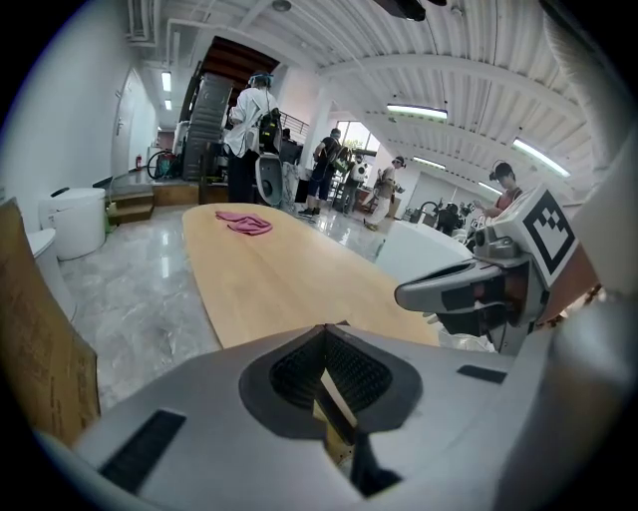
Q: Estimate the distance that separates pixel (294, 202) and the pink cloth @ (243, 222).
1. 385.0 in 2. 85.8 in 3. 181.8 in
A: 2.
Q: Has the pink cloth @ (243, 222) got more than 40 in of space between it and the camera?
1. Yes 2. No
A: 2.
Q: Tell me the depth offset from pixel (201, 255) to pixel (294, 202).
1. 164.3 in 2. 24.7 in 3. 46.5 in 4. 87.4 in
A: 4.
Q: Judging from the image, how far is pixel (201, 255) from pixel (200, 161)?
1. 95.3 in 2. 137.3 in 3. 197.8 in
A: 1.
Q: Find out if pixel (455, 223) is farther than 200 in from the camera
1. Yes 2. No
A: 2.
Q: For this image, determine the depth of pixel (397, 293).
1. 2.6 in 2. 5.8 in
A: 2.
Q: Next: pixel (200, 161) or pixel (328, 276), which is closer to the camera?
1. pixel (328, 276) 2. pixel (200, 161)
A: 1.
